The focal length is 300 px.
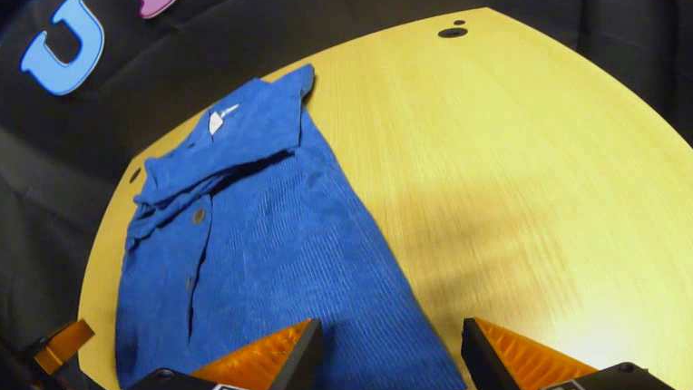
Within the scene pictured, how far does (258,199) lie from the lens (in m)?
0.312

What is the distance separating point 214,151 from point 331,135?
19.9 centimetres

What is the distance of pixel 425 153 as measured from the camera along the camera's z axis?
265 mm

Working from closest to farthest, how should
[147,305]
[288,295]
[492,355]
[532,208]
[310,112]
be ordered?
1. [492,355]
2. [532,208]
3. [288,295]
4. [147,305]
5. [310,112]

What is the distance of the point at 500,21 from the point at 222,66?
1.987ft

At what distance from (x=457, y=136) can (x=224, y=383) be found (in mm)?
278

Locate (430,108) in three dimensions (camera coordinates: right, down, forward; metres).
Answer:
(0.093, -0.112, 0.306)

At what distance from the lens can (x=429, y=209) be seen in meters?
0.225

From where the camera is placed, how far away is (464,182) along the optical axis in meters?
0.226

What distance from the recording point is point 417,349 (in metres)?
0.152

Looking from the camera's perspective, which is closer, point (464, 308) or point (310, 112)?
point (464, 308)

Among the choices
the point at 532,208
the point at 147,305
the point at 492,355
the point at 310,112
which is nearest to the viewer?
the point at 492,355

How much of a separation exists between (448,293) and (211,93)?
0.722 meters

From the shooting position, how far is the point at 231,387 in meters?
0.068

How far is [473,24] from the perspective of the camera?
0.428m

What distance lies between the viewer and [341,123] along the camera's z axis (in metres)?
0.356

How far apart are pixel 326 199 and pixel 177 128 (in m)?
0.668

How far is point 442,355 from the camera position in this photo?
14.5cm

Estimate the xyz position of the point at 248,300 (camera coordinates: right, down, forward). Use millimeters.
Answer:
(-88, 103, 229)

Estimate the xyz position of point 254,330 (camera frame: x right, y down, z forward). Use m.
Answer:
(-0.078, 0.123, 0.205)

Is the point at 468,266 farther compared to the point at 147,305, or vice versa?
the point at 147,305

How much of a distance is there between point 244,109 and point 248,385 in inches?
19.72
